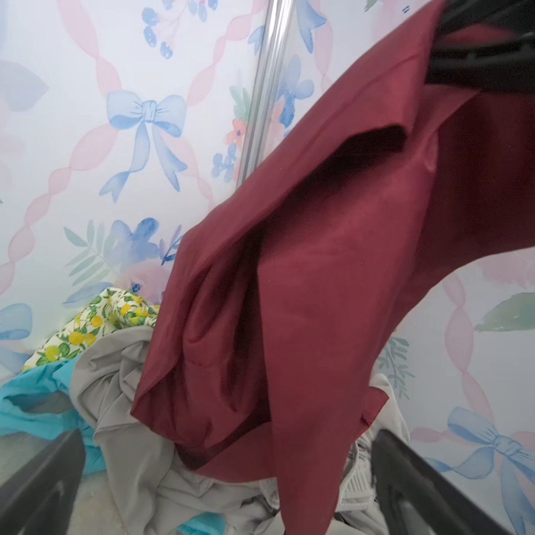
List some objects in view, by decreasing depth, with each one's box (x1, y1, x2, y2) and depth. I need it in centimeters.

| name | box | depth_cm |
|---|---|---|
| lemon print cloth | [23, 288, 159, 371] | 52.9 |
| gray cloth | [70, 326, 261, 535] | 34.4 |

